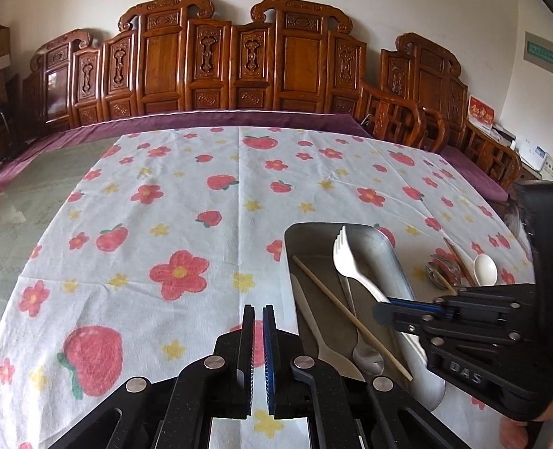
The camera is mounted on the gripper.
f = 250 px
* **the point at column 143, row 100-the point at column 390, row 329 closer to camera:** the point at column 390, row 329
* **the point at column 193, row 93-the point at column 93, row 337 closer to camera:** the point at column 93, row 337
* **the point at column 187, row 101-the point at column 415, row 357 closer to camera:** the point at column 415, row 357
* **depth at the point at column 404, row 358:** 21 centimeters
* **dist the point at column 404, row 358 to the point at column 390, row 329:** 4 centimeters
